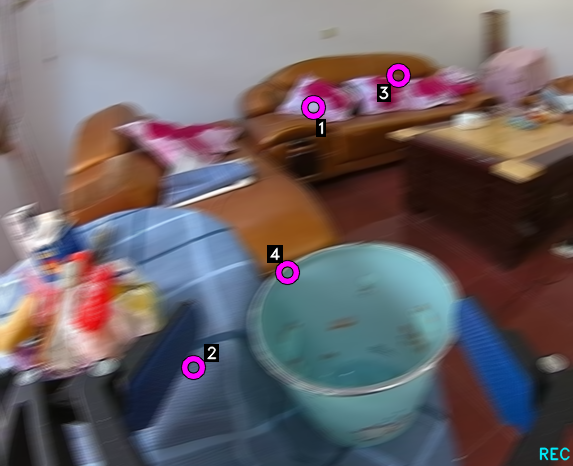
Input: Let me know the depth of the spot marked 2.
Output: About 25.6 cm.
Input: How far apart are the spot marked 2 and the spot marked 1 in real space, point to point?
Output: About 211.8 cm.
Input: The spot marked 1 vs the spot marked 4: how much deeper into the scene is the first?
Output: About 171.5 cm.
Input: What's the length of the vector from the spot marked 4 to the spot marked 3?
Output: About 278.1 cm.
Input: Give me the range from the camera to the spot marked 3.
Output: About 249.6 cm.
